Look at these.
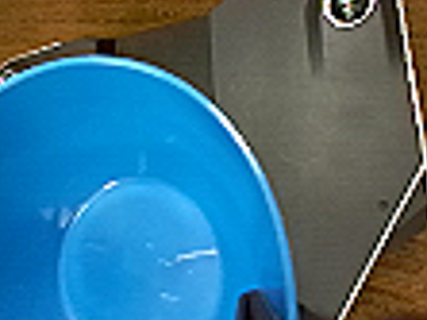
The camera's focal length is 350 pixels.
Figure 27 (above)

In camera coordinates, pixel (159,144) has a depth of 172 millimeters.
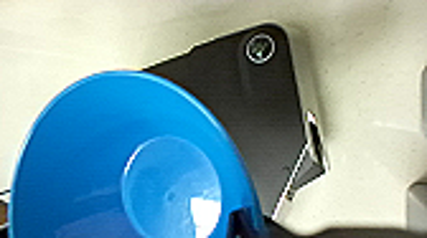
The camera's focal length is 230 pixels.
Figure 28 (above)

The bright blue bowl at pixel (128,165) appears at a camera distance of 195 millimeters.
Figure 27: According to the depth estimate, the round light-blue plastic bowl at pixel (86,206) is 192 millimeters from the camera.
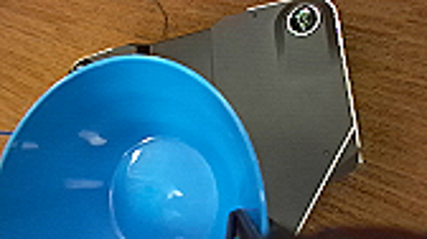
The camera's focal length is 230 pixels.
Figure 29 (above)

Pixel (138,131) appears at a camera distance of 188 millimeters.
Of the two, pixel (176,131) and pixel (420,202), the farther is pixel (420,202).
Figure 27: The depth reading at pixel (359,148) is 383 millimeters.
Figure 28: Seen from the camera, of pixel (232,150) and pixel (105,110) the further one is pixel (105,110).
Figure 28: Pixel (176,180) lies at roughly 186 millimeters from the camera.
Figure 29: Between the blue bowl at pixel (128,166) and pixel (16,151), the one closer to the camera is pixel (16,151).
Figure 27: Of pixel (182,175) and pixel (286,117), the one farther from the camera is pixel (286,117).
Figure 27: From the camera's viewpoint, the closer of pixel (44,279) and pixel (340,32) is pixel (44,279).
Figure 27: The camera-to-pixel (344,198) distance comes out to 379 millimeters.
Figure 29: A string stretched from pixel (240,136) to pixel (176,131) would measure 74 millimeters.
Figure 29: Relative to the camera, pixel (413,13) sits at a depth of 500 millimeters.
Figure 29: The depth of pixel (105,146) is 182 millimeters.
